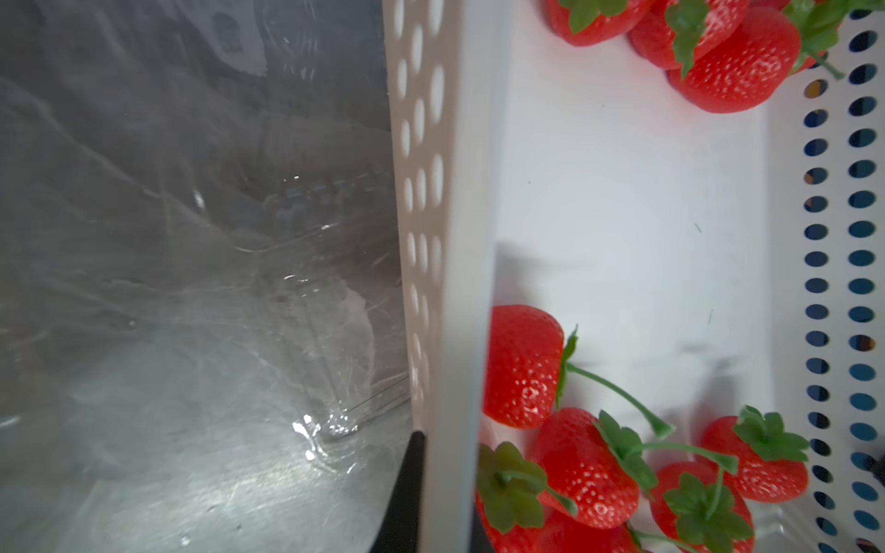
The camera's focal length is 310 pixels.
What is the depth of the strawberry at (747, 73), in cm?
14.4
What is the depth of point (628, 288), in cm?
16.3
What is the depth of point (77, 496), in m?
0.123
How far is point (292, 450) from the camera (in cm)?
15.7
